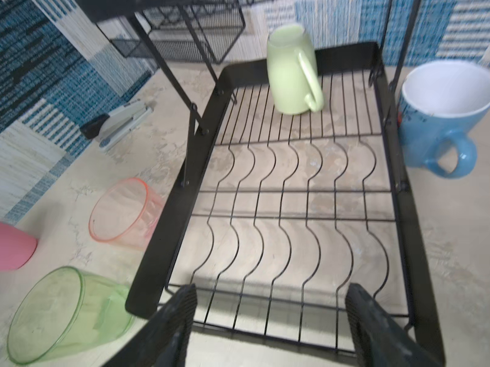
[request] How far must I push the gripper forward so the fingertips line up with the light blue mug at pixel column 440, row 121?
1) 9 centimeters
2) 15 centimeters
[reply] 2
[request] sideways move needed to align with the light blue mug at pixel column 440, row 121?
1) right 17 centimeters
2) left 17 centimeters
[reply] 1
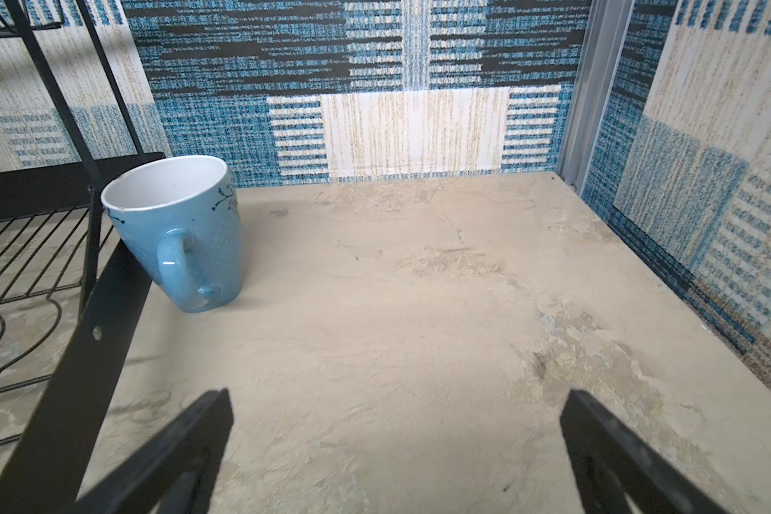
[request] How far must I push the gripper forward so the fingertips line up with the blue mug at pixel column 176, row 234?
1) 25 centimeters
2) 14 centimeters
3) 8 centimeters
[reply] 2
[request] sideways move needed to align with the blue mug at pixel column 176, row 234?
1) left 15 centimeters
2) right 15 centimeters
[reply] 1
